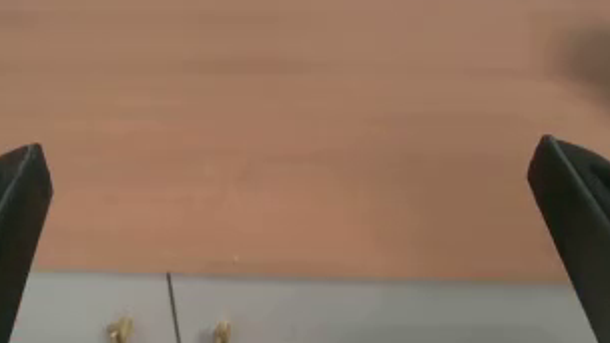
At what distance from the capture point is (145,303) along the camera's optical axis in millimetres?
479

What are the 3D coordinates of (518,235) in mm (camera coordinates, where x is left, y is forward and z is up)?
(-148, 471, -45)

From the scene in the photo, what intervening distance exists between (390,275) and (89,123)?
0.958 feet

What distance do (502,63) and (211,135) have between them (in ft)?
1.026

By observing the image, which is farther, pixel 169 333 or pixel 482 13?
pixel 482 13

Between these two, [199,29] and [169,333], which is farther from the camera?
[199,29]

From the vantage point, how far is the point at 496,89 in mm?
633

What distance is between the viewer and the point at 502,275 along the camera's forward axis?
1.472 ft

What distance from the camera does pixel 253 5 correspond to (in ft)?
2.487

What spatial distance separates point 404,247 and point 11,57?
17.53 inches

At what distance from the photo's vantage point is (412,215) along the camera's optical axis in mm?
482

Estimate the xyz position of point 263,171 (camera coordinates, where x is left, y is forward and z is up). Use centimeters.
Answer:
(3.4, 51.3, 0.0)

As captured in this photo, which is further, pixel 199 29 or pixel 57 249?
pixel 199 29

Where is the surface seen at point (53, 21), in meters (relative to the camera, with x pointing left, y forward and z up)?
(0.284, 0.710, 0.169)

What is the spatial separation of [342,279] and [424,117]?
20.5cm

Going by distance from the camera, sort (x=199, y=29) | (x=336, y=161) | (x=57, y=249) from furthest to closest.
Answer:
1. (x=199, y=29)
2. (x=336, y=161)
3. (x=57, y=249)

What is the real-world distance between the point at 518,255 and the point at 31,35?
1.749ft

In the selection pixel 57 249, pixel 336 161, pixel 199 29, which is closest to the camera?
pixel 57 249

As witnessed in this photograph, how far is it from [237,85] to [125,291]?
23.5cm

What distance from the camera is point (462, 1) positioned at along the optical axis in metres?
0.798

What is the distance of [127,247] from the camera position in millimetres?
439

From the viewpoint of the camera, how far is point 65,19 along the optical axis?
27.98 inches

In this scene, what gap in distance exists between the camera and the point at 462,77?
0.648m
